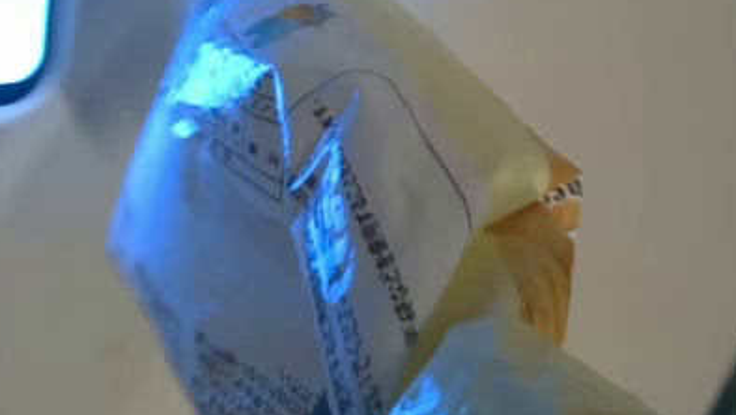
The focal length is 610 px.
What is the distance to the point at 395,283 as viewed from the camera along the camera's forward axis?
0.090 m

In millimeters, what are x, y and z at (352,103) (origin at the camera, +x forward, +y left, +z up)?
(102, 3, 18)

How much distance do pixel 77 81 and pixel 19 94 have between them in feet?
0.186

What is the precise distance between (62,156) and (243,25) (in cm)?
16.5

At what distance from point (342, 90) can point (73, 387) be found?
26.4 centimetres

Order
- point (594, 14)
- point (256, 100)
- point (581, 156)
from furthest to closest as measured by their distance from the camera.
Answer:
1. point (581, 156)
2. point (594, 14)
3. point (256, 100)

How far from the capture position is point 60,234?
27.0cm

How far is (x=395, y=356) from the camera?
87mm

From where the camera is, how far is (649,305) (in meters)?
0.274

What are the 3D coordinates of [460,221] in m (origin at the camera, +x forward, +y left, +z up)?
(0.090, -0.014, -0.002)

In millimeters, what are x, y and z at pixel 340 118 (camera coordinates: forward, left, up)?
(102, 4, 15)

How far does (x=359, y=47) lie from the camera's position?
0.107m

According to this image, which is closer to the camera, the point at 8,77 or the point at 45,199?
the point at 8,77

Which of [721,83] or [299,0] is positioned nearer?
[299,0]

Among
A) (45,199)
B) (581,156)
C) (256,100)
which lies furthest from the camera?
(45,199)

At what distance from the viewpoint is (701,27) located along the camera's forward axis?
216 mm

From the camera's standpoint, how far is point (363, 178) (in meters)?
0.095

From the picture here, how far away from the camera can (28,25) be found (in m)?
0.182

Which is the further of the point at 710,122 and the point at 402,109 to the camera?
the point at 710,122

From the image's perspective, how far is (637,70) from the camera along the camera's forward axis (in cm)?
22.3

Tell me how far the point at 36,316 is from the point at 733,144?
31.4 centimetres

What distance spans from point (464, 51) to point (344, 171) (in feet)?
0.468
